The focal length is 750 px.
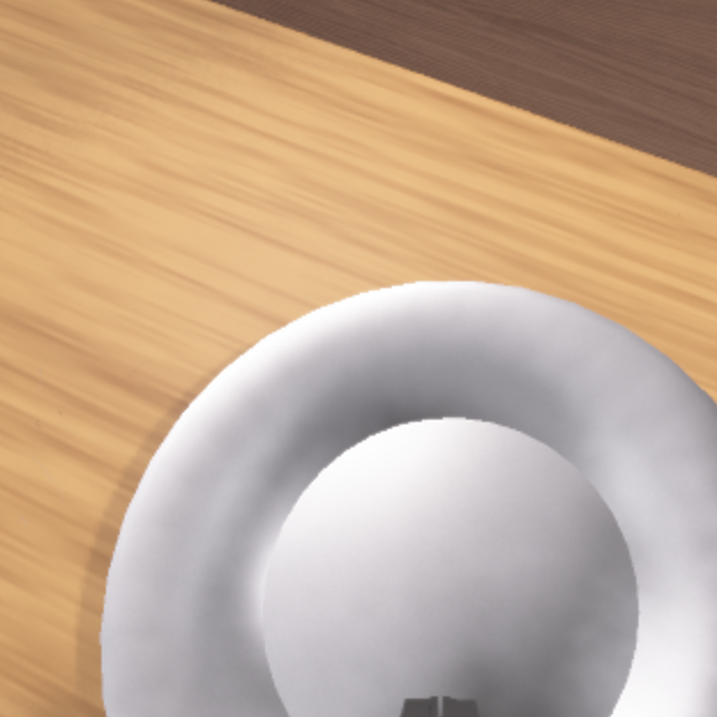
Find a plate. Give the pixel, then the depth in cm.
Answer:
[455,568], 20.8 cm

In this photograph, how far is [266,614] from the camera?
0.21 meters

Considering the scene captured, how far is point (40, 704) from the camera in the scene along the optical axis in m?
0.22

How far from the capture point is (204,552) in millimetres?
216

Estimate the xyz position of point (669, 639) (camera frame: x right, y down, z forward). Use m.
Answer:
(0.084, 0.076, 0.188)

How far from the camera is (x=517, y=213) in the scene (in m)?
0.25

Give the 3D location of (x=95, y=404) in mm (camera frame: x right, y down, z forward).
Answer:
(-81, 15, 250)

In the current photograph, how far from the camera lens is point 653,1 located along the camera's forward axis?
1.37m

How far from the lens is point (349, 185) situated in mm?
264

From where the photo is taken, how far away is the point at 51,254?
0.896 feet

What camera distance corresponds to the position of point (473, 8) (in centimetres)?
142.6
